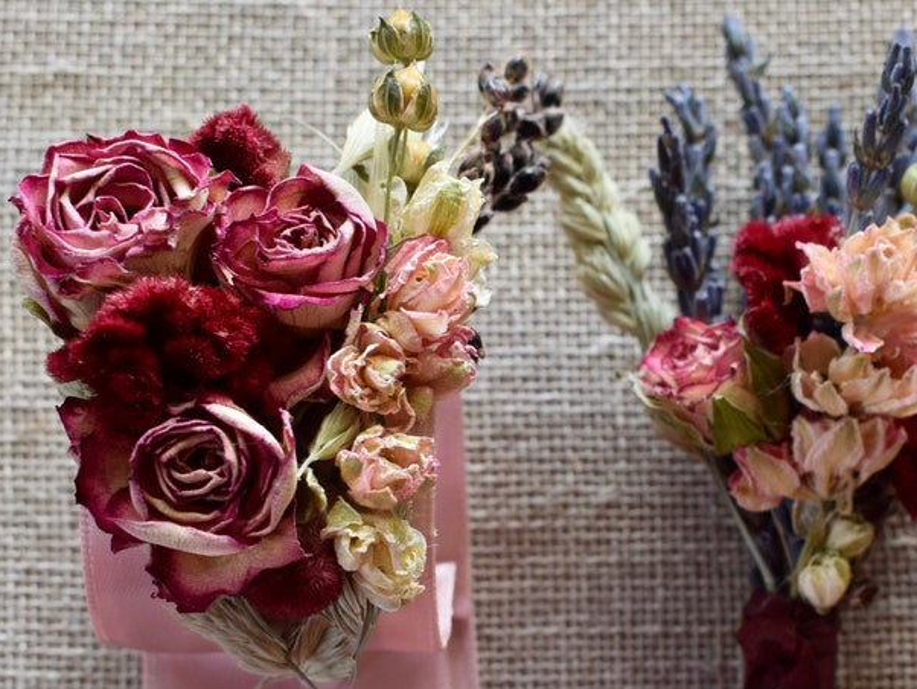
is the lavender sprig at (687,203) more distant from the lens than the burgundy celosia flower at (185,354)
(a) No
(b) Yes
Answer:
(b) Yes
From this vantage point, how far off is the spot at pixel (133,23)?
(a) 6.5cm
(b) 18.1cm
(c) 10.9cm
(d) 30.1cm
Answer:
(d) 30.1cm
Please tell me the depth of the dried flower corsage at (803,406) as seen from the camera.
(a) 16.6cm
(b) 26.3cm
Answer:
(b) 26.3cm
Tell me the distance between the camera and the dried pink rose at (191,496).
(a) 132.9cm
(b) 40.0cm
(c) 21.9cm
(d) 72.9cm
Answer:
(c) 21.9cm
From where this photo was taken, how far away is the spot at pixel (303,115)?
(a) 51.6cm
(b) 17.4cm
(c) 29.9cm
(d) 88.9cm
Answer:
(c) 29.9cm
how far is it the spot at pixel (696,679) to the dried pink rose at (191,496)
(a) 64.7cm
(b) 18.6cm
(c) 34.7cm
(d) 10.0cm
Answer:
(d) 10.0cm
